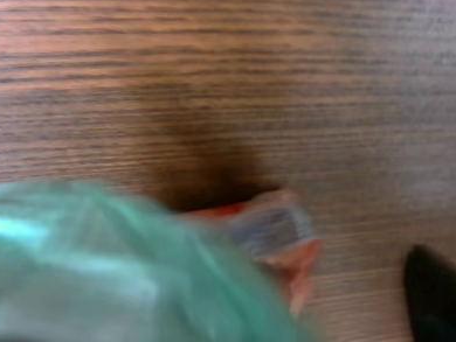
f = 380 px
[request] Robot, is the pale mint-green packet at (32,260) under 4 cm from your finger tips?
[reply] No.
